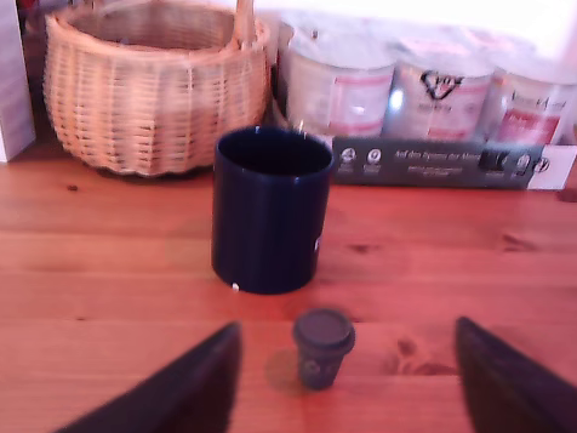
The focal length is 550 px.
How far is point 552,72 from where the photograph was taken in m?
0.54

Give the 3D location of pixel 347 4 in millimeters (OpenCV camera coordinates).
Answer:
(70, -254, 655)

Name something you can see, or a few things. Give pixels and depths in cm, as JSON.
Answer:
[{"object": "reddish-brown tabletop", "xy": [563, 285], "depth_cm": 44.0}, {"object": "single coffee capsule", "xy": [323, 347], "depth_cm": 30.1}, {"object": "coffee cup", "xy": [273, 210], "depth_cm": 35.4}]

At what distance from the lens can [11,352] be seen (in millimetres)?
331

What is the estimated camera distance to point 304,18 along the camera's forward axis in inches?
23.15

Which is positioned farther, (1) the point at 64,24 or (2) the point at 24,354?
(1) the point at 64,24

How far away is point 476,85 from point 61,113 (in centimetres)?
37.1

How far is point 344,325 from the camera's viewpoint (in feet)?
1.03

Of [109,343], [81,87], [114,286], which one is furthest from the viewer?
[81,87]

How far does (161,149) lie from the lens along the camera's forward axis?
1.574ft

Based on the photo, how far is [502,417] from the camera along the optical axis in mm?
100

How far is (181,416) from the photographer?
98 millimetres

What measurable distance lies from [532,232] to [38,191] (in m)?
0.44

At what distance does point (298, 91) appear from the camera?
1.666 feet

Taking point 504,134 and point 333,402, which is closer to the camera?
point 333,402

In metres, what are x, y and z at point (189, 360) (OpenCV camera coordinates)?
(-0.020, 0.029, 0.111)

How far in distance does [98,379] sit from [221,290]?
10.3cm

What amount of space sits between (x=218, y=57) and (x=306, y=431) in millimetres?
306
